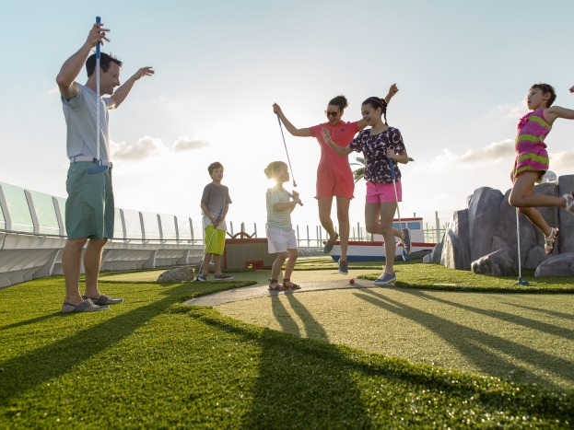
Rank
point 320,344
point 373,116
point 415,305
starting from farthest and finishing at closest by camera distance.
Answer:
point 373,116 → point 415,305 → point 320,344

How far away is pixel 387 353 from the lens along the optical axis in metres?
1.46

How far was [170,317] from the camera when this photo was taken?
2.45 metres

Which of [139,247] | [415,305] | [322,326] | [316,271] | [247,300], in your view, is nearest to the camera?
[322,326]

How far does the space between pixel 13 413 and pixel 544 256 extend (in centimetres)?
657

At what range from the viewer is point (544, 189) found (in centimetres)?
586

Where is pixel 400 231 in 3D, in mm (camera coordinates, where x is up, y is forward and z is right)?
(-212, 4875, 1445)

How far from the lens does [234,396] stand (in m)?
1.13

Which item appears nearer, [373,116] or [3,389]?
[3,389]

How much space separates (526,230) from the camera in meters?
5.95

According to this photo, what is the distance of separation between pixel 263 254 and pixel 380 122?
574 centimetres

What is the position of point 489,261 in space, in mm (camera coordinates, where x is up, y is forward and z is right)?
(-638, 5174, 2751)

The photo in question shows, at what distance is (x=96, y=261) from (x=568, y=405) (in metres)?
3.19

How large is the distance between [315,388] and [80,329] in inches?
64.2

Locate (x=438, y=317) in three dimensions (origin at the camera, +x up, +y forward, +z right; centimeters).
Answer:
(-59, 220, 87)

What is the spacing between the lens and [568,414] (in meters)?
0.89

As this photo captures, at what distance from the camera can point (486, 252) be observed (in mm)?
6152

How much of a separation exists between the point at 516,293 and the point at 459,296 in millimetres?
520

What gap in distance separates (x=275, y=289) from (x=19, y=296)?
9.18 feet

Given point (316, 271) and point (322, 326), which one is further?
point (316, 271)

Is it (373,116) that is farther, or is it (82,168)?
(373,116)

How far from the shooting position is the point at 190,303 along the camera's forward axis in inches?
122

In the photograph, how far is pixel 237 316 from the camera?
2405mm
